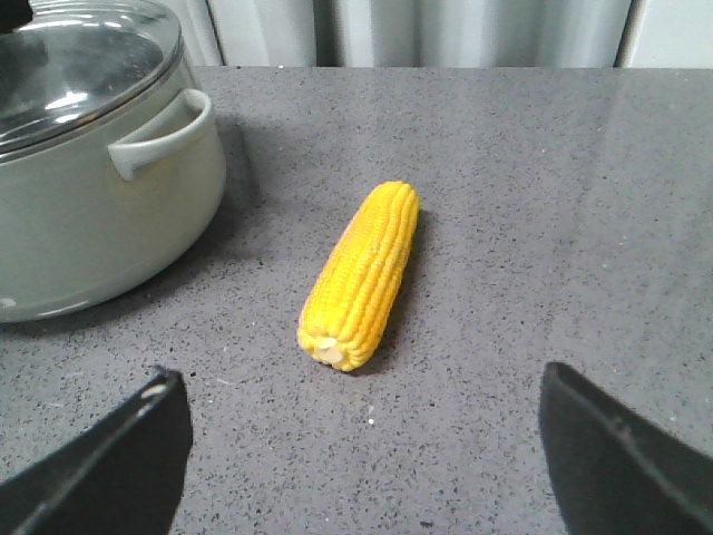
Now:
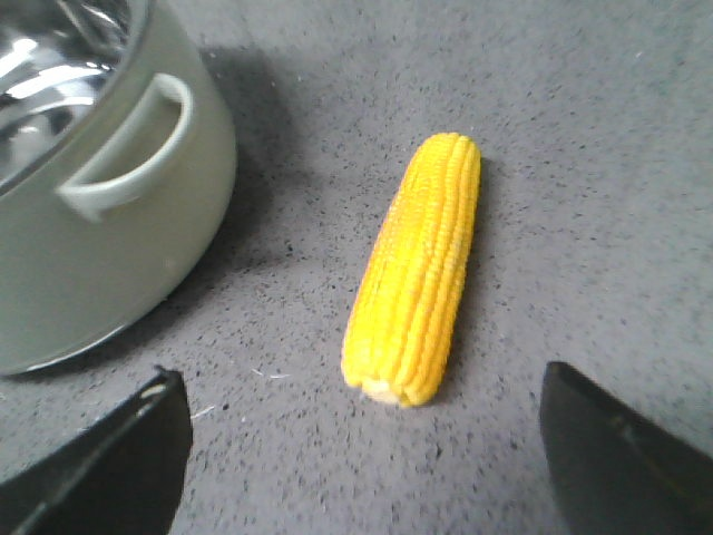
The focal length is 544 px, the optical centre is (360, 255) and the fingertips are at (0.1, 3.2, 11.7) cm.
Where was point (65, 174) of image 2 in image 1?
[111, 139]
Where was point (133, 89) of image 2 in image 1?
[164, 97]
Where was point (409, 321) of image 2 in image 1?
[355, 294]
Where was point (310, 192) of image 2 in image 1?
[281, 225]
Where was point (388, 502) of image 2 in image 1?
[326, 443]
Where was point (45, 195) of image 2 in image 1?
[95, 149]
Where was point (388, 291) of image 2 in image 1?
[340, 274]
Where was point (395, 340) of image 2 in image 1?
[342, 305]
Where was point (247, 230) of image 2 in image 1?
[226, 249]
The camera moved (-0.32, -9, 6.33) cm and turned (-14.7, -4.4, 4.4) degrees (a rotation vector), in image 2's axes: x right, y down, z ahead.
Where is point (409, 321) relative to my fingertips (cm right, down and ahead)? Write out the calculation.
Same point in image 1: (355, 294)
Lens distortion: small
With the camera's turn undone = (355, 294) rotated by (14.7, 4.4, -4.4) degrees = (395, 152)
Shift in y = 152 - 321 = -169 px
Pixels from centre = 152 - 255 = -103 px
Depth = (focal length * move down - pixels from centre * move ahead) / shift = (544 * (-9) - (-103) * 6.33) / (-169) = (-4896 - (-651.99)) / (-169) = -4244.01 / (-169) = 25.1 cm
Right of the camera = (x - centre x) * depth / focal length = (409 - 360) * 25.1 / 544 = 2.3 cm
Down from the camera = (y - centre y) * depth / focal length = (321 - 255) * 25.1 / 544 = 3.0 cm
Offset = (right, down, depth) - fingertips = (2.3, 3.0, 25.1) - (0.1, 3.2, 11.7) = (2.2, -0.2, 13.4) cm
Would closing now pinch that exact spot? no
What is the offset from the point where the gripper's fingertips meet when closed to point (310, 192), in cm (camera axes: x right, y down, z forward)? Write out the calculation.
Same point in image 1: (281, 225)
Lens distortion: small
With the camera's turn undone = (281, 225) rotated by (14.7, 4.4, -4.4) degrees = (313, 86)
Shift in y = 86 - 192 = -106 px
Pixels from centre = 86 - 255 = -169 px
Depth = (focal length * move down - pixels from centre * move ahead) / shift = (544 * (-9) - (-169) * 6.33) / (-106) = (-4896 - (-1069.77)) / (-106) = -3826.23 / (-106) = 36.1 cm
Right of the camera = (x - centre x) * depth / focal length = (310 - 360) * 36.1 / 544 = -3.3 cm
Down from the camera = (y - centre y) * depth / focal length = (192 - 255) * 36.1 / 544 = -4.2 cm
Offset = (right, down, depth) - fingertips = (-3.3, -4.2, 36.1) - (0.1, 3.2, 11.7) = (-3.4, -7.4, 24.4) cm
Would closing now pinch that exact spot? no
